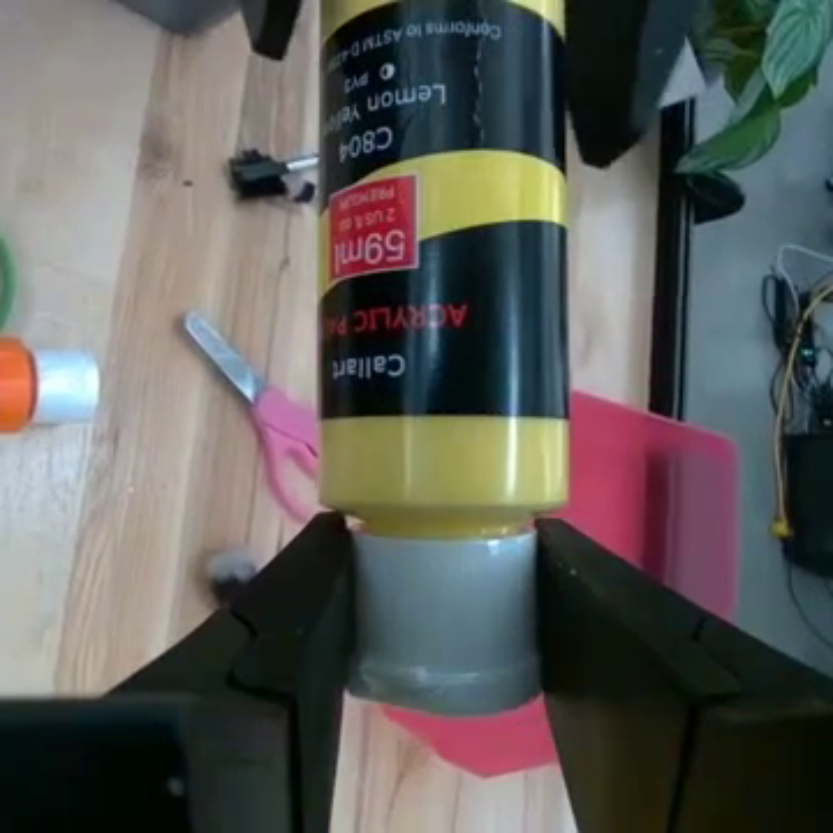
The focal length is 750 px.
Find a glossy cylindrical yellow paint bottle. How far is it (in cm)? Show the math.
Location: (445, 380)
Endpoints: (320, 356), (565, 356)
Size in pixels = 565 - 320 = 245 px
Actual size ≈ 3.1 cm
Depth = focal length * actual size / size in pixels = 750 * 3.1 / 245 = 9.5 cm
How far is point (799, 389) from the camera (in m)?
2.92
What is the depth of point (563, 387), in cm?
9.6
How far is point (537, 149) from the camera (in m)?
0.09
